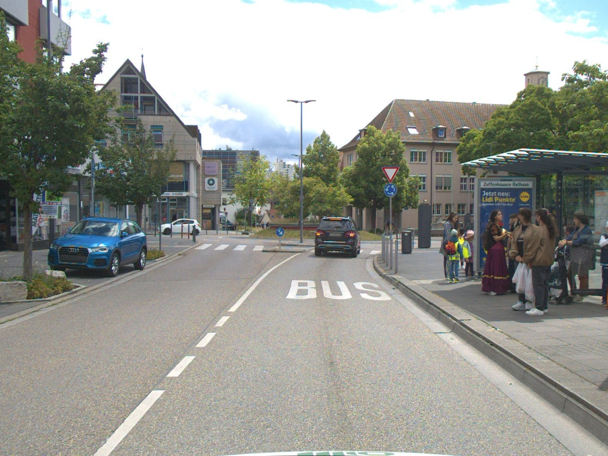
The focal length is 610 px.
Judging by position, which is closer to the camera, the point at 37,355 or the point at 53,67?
the point at 37,355

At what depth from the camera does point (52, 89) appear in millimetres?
12432

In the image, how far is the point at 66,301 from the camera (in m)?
12.9

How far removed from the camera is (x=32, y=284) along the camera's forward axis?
1326 centimetres

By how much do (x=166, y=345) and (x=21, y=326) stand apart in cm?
310

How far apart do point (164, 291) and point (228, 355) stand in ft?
24.2

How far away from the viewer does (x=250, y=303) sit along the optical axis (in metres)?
11.7

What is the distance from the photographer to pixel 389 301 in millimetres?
12508

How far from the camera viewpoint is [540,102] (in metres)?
66.0

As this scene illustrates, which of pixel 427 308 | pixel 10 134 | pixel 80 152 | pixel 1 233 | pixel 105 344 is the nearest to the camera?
pixel 105 344

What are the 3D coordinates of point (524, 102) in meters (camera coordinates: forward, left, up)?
(67.23, -24.36, 13.26)

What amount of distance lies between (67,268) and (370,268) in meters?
9.85

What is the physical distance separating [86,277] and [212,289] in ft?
16.3

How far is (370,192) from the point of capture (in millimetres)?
72456

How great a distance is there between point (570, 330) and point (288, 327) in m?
3.91

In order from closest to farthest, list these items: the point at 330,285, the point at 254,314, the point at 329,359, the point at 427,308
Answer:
the point at 329,359 < the point at 254,314 < the point at 427,308 < the point at 330,285

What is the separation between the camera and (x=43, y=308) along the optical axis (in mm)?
11732

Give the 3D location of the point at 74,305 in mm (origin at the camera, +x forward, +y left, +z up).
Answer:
(11995, 4454, -1436)

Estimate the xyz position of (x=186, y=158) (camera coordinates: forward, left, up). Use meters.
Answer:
(64.07, 12.19, 6.90)

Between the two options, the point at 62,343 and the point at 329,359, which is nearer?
the point at 329,359

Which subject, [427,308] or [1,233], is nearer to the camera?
[427,308]

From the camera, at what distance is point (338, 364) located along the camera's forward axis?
683 centimetres

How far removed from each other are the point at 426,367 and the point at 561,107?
24.5 meters
